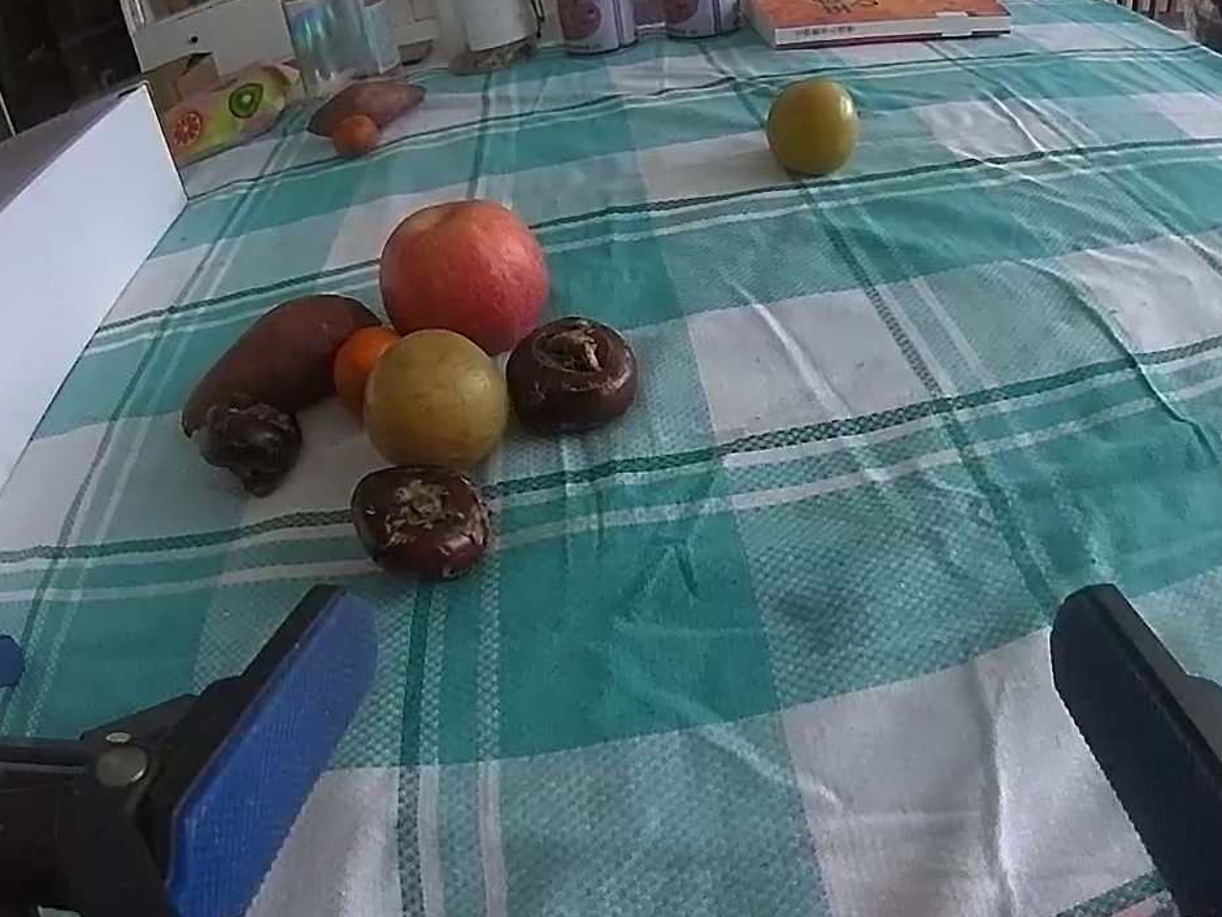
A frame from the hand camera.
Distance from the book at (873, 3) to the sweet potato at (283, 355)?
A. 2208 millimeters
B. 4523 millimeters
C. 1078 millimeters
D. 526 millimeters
D
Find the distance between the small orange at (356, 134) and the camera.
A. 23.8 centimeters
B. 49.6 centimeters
B
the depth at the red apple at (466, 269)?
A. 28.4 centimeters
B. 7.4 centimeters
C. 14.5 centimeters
A
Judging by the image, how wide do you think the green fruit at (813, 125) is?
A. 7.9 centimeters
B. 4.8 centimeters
B
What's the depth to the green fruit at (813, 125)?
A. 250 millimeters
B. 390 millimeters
B
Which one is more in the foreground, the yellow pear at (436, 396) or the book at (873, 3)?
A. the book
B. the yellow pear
B
